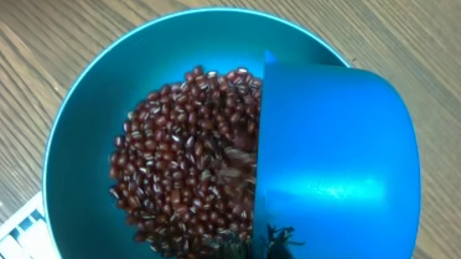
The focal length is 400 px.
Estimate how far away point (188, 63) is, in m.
0.237
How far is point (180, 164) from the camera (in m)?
0.230
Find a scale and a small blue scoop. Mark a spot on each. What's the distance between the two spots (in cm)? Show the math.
Scale: pixel (21, 250), depth: about 26.1 cm
Small blue scoop: pixel (337, 164), depth: about 10.5 cm
Difference in the image plane: about 19.4 cm
Depth difference = 26.1 - 10.5 = 15.6 cm
Distance = sqrt(difference in the image plane^2 + depth difference^2) = sqrt(19.4^2 + 15.6^2) = 24.9 cm
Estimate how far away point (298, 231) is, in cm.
10.3
